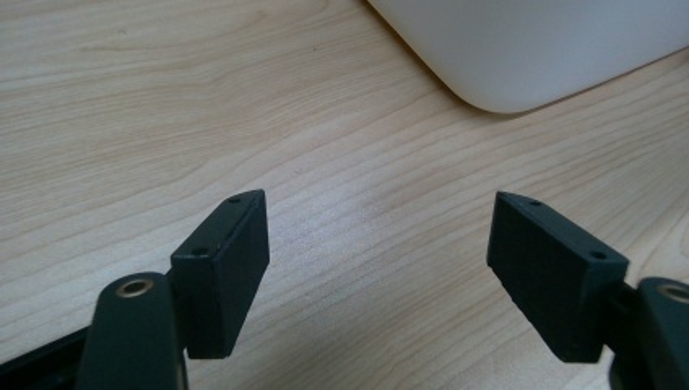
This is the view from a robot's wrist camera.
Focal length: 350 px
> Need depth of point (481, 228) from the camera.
6.0in
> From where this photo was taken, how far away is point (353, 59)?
7.7in
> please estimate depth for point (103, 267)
5.0in
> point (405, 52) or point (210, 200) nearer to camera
point (210, 200)
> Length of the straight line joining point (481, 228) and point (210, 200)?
4.5in
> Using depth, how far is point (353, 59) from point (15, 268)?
6.9in
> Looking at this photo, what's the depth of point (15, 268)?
4.9in
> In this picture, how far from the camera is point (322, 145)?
6.5in
